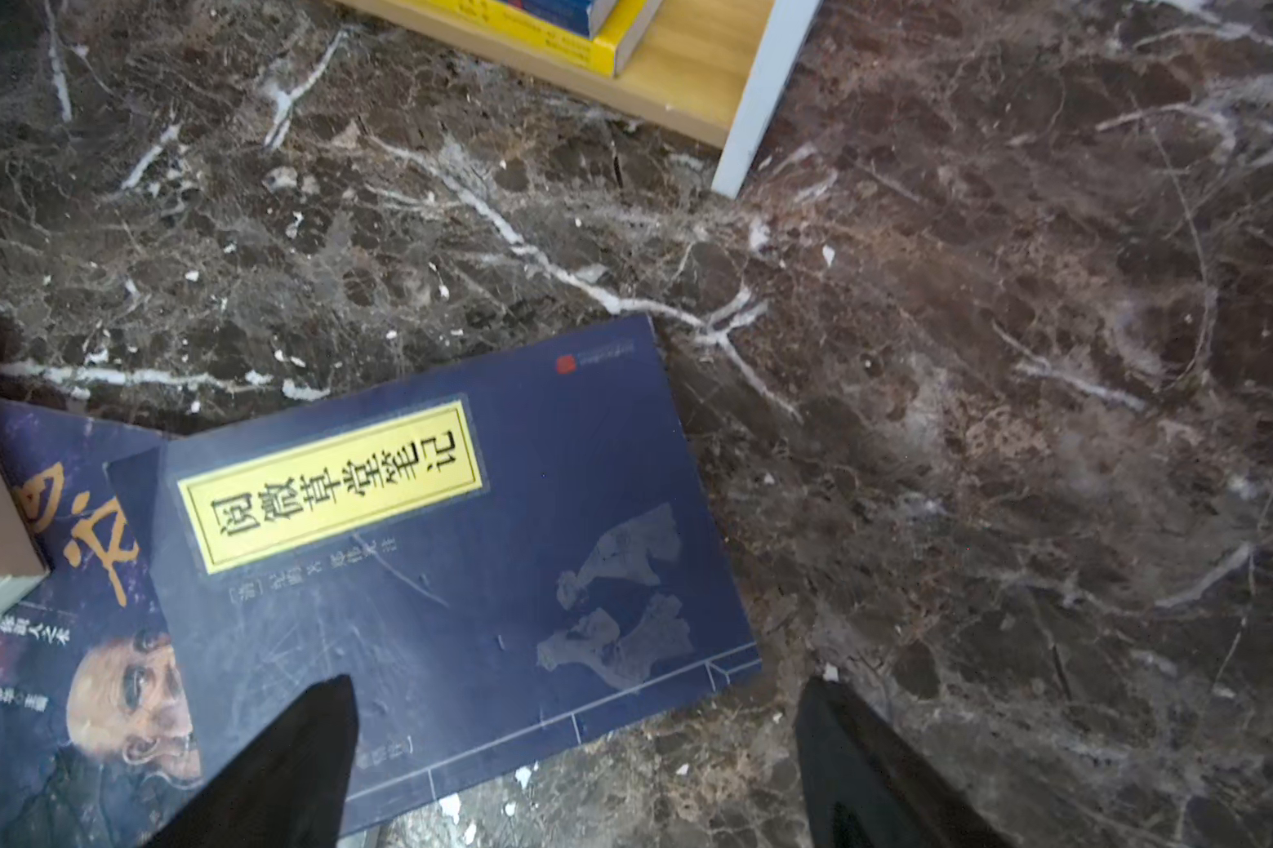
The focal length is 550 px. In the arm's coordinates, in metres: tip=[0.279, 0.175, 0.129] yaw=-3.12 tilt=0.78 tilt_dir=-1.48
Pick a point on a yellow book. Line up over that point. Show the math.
Yellow book: at (474, 2)
Where the gripper would land: (588, 650)
Offset right in the picture ≈ -0.040 m
Offset up in the picture ≈ 0.231 m
Picture right, in the arm's axes = (cos(yaw), sin(yaw)) = (cos(-3.12), sin(-3.12)) = (-1.000, -0.022)
Picture up, in the arm's axes = (-sin(yaw), cos(yaw)) = (0.022, -1.000)
Move = offset right * picture right + offset up * picture up = -0.040 * (-1.000, -0.022) + 0.231 * (0.022, -1.000) = (0.045, -0.230) m
Target = tip + move = (0.279, 0.175) + (0.045, -0.230) = (0.324, -0.055) m
Distance to move = sqrt(0.045^2 + (-0.230)^2) = 0.234 m
Lined up before the move (within 0.02 m)? 0.234 >= 0.02, so no
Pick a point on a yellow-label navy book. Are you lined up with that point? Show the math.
Yellow-label navy book: at (442, 552)
Where the gripper would land: (588, 650)
Offset right in the picture ≈ -0.050 m
Offset up in the picture ≈ 0.031 m
Picture right, in the arm's axes = (cos(yaw), sin(yaw)) = (cos(-3.12), sin(-3.12)) = (-1.000, -0.022)
Picture up, in the arm's axes = (-sin(yaw), cos(yaw)) = (0.022, -1.000)
Move = offset right * picture right + offset up * picture up = -0.050 * (-1.000, -0.022) + 0.031 * (0.022, -1.000) = (0.051, -0.030) m
Target = tip + move = (0.279, 0.175) + (0.051, -0.030) = (0.330, 0.145) m
Distance to move = sqrt(0.051^2 + (-0.030)^2) = 0.059 m
Lined up (within 0.02 m)? 0.059 >= 0.02, so no
